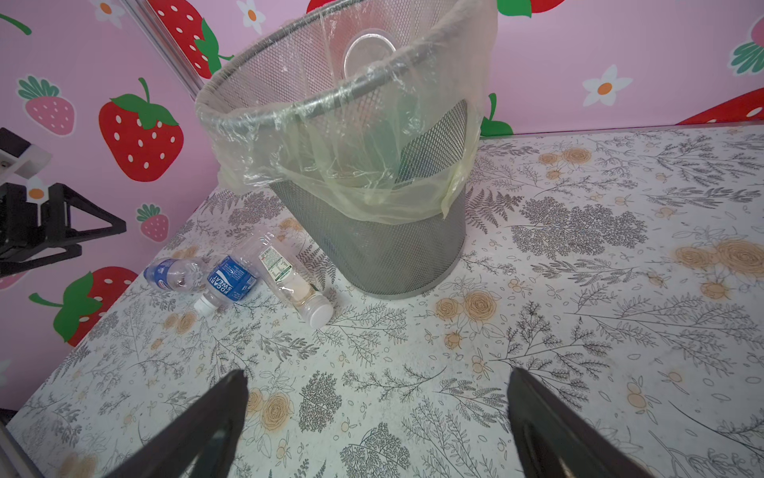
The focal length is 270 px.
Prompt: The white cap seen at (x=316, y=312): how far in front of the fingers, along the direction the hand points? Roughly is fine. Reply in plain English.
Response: Ignoring sideways offset, the white cap seen at (x=316, y=312) is ahead of the fingertips along the gripper's pointing direction by 0.22 m.

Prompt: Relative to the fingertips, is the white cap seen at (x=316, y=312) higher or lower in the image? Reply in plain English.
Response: The white cap seen at (x=316, y=312) is higher in the image.

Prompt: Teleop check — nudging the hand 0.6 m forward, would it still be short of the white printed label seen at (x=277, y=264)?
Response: No

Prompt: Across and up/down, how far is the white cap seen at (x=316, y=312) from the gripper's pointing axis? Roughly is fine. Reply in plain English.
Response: To center the white cap seen at (x=316, y=312) on the tool axis, the gripper moves 0.08 m to the left and 0.16 m down.

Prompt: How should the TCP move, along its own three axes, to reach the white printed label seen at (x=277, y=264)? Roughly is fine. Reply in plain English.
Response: The hand-frame displacement from the fingertips to the white printed label seen at (x=277, y=264) is 0.15 m to the left, 0.14 m down and 0.29 m forward.

